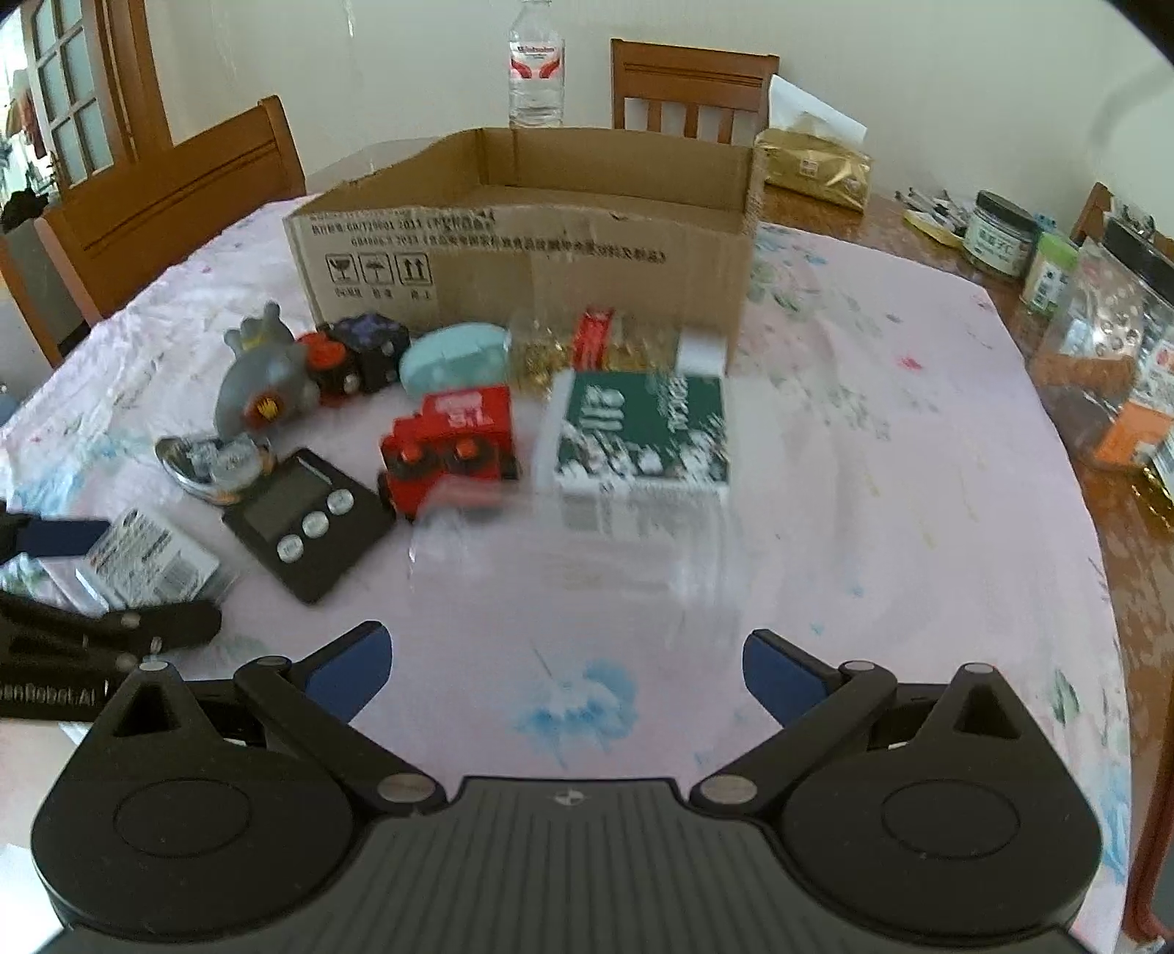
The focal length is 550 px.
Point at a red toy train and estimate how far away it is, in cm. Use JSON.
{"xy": [462, 432], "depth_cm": 19.8}
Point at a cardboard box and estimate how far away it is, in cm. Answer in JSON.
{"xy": [495, 227], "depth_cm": 22.6}
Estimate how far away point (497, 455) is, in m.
0.196
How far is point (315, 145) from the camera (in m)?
1.313
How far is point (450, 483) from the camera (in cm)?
19.2
